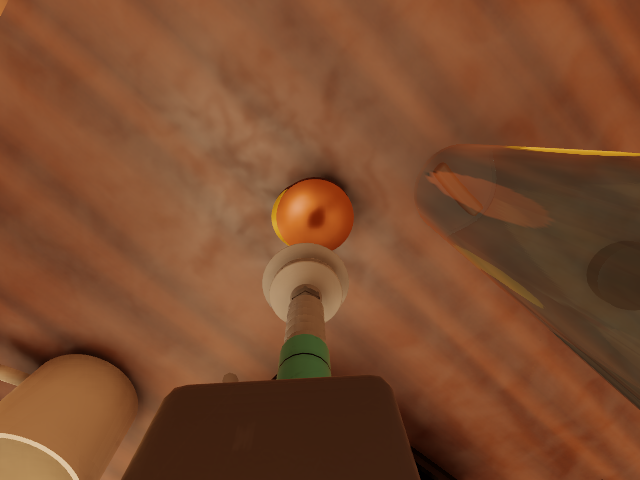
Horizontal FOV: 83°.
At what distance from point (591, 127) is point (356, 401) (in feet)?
1.049

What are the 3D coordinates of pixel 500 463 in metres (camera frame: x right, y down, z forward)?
(0.184, 0.228, 0.372)

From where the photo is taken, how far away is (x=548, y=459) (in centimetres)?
37.2

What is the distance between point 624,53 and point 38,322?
506 mm

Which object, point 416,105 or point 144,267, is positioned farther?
point 144,267

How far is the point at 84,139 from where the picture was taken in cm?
26.9

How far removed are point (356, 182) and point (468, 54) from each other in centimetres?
11.8

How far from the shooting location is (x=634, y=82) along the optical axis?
26.5 centimetres

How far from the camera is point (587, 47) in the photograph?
0.257 m

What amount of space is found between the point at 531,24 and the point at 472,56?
1.72 inches

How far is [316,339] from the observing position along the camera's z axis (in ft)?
0.418

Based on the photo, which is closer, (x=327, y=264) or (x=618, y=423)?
(x=327, y=264)

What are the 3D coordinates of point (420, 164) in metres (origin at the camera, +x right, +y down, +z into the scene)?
(0.077, -0.057, 0.278)

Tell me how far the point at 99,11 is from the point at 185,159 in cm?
10.8

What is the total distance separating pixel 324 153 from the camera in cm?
27.4

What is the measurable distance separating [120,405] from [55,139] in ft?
0.722

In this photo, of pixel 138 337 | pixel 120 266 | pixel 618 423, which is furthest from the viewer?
pixel 618 423

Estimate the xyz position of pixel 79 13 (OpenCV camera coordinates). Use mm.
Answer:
(-162, -152, 245)

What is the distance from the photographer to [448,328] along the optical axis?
320mm

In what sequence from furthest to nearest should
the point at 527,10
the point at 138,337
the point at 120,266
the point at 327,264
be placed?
the point at 138,337, the point at 120,266, the point at 527,10, the point at 327,264

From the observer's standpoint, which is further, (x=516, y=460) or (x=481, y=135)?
(x=516, y=460)

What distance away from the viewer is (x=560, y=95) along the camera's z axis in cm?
26.6

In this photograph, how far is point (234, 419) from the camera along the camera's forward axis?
0.143ft
